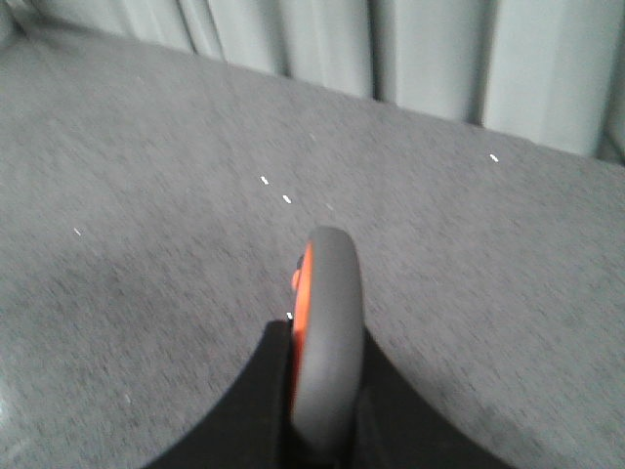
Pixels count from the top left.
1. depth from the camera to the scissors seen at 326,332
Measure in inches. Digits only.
3.2
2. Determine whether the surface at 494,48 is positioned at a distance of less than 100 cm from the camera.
yes
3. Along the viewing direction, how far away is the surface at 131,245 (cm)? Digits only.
53.3
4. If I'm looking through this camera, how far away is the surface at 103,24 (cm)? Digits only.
91.1
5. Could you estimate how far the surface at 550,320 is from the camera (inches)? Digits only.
16.3
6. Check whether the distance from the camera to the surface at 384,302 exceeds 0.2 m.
yes
